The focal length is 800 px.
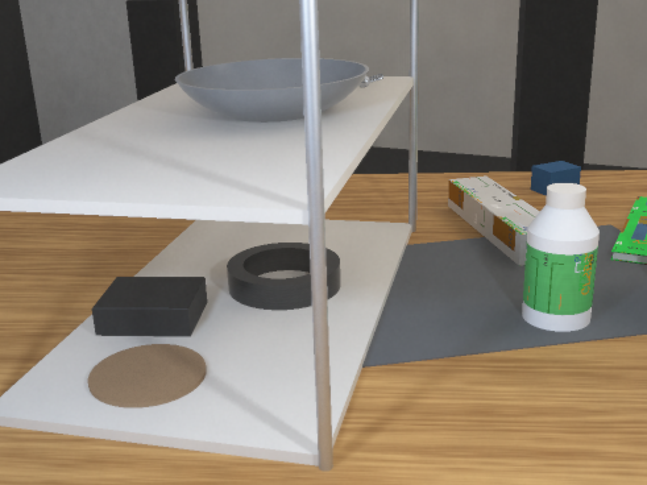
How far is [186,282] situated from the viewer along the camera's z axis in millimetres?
710

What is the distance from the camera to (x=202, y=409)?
56.6 centimetres

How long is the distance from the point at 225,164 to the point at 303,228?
14.27 inches

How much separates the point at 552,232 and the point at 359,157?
0.185 meters

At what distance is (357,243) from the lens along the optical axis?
0.863 m

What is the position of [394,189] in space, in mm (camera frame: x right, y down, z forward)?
(94, -70, 1068)

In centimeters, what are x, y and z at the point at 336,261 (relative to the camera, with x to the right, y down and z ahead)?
(1.2, 1.8, 75.2)

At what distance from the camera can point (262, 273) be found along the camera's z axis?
31.15 inches

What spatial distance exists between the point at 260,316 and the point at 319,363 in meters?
0.226

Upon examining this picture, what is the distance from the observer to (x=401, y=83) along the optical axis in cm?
81.8

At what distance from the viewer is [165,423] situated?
550mm

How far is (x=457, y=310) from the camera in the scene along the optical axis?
71.9cm

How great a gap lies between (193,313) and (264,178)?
0.203 metres

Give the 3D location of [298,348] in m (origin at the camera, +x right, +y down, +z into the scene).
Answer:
(-0.020, 0.085, 0.646)

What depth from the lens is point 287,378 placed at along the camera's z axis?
0.602 metres

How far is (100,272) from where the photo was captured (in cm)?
83.2
